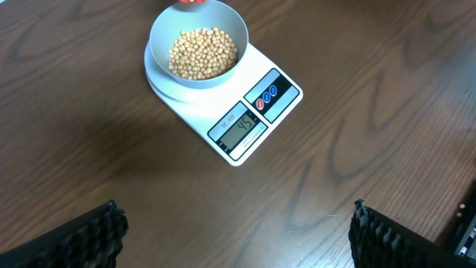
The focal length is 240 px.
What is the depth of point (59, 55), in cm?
37.0
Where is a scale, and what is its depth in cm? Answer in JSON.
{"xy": [233, 112], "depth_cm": 33.6}
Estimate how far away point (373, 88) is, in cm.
38.3
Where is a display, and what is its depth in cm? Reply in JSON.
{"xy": [245, 123], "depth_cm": 33.5}
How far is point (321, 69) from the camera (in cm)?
38.7
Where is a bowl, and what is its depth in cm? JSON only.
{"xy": [184, 17], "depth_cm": 32.2}
